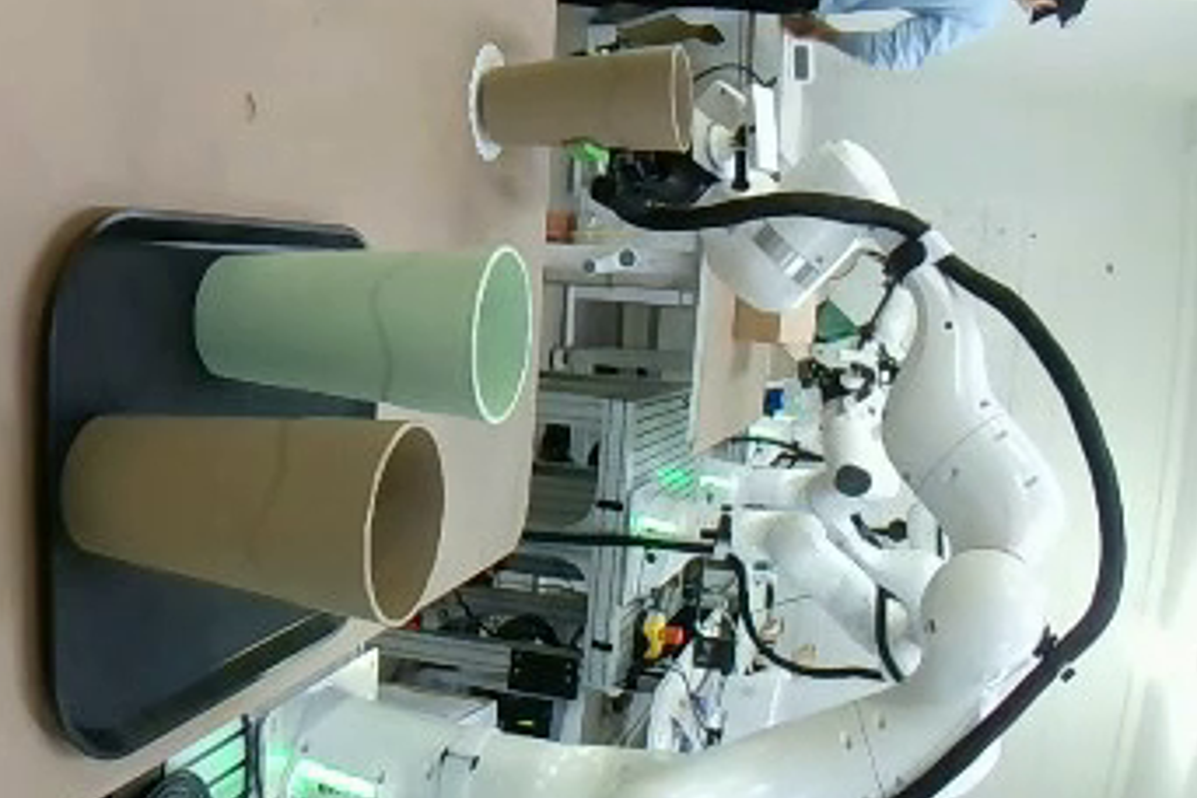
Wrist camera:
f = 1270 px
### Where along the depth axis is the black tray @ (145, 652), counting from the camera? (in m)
0.642

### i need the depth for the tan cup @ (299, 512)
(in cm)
50.1

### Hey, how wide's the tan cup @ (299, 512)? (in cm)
7.2

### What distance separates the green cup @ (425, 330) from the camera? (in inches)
22.9

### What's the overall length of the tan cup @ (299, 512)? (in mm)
169

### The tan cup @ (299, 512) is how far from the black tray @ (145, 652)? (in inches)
7.2

